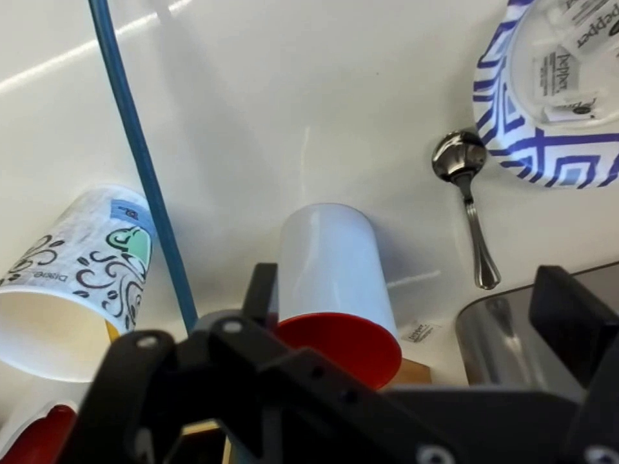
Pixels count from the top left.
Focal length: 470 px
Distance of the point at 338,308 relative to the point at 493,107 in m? Best guess: 0.144 m.
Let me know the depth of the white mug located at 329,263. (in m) Around 0.291 m.
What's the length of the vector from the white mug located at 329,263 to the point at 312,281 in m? Somewhere around 0.018 m.
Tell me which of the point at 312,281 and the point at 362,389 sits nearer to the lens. The point at 362,389 is closest.
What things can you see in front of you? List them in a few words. Cups, a spoon, a patterned bowl with packets, a blue rod, a shiny metal object
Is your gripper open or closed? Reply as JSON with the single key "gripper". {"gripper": "open"}
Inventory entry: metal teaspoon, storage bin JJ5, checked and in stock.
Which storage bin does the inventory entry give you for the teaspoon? The teaspoon's storage bin is JJ5.
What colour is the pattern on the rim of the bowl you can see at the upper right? Blue on white
